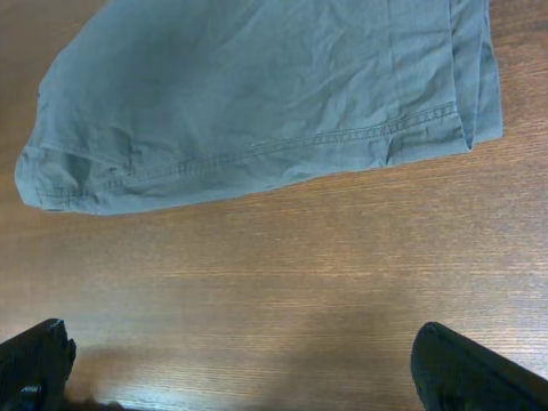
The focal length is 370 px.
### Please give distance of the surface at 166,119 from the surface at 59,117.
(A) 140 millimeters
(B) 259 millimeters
A

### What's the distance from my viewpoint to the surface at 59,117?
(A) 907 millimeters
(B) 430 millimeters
B

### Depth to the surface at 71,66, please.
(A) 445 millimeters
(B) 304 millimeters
A

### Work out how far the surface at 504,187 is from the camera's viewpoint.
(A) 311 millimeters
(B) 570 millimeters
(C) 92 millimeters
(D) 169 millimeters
A

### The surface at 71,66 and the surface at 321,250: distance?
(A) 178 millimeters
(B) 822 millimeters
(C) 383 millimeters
C

